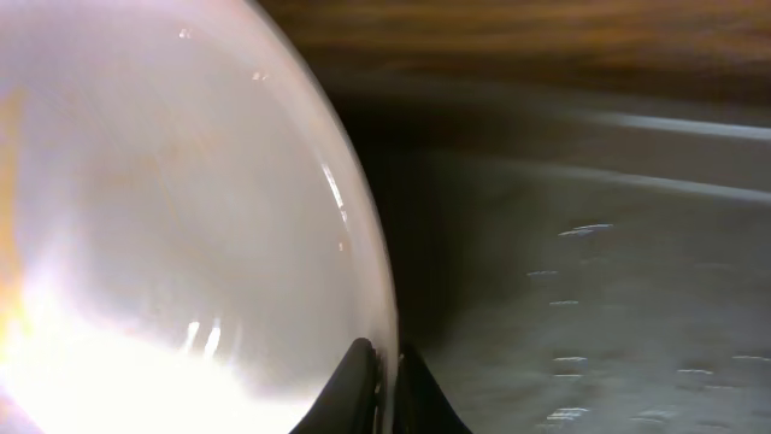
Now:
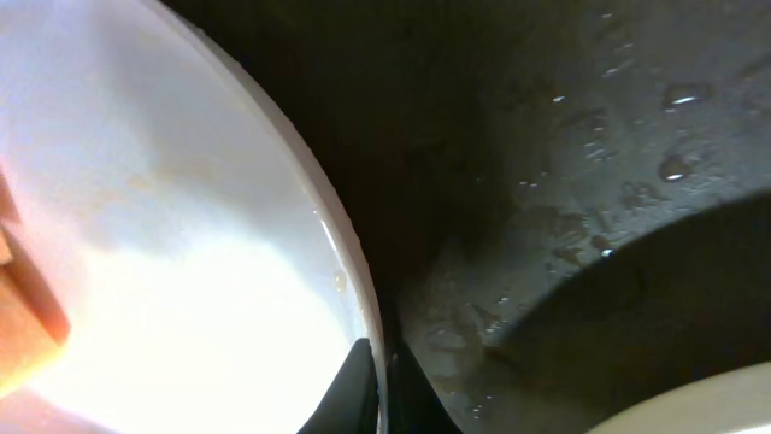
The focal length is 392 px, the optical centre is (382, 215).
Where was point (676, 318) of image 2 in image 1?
out of view
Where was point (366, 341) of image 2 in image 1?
on the gripper
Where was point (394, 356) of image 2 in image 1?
on the gripper
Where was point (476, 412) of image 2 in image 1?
out of view
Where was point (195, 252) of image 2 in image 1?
out of view
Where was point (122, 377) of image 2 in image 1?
out of view
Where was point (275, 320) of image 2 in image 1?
out of view
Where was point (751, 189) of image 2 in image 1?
out of view
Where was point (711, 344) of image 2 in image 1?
out of view
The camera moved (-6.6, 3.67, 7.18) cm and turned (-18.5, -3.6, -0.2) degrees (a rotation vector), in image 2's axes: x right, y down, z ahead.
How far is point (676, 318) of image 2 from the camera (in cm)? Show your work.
Match in image 1: out of view, so can't triangulate
Depth by eye ≈ 7.6 cm
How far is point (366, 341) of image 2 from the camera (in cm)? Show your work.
Match in image 1: it moves with the camera, so can't triangulate
Depth by eye ≈ 8.8 cm
